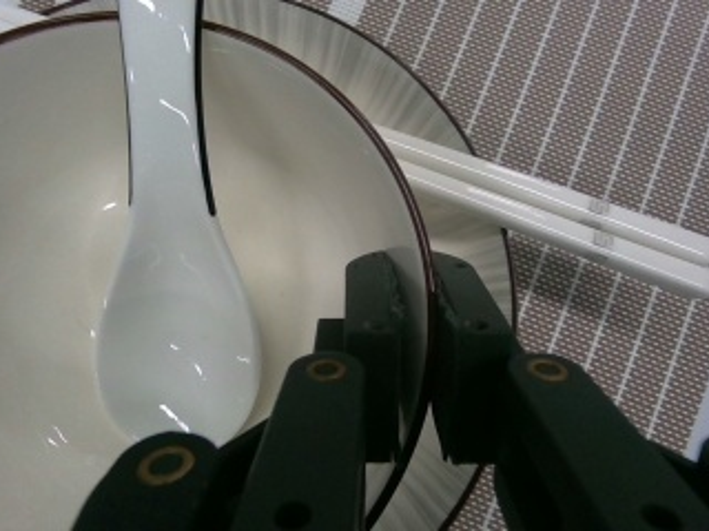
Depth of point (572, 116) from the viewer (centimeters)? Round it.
About 16 centimeters.
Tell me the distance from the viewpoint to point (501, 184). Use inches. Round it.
Its depth is about 5 inches.
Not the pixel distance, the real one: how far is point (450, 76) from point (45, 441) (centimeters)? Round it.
Estimated: 16 centimeters.
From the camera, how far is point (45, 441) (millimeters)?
Roughly 111 millimeters from the viewpoint.
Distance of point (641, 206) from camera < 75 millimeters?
No
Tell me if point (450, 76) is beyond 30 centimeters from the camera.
No
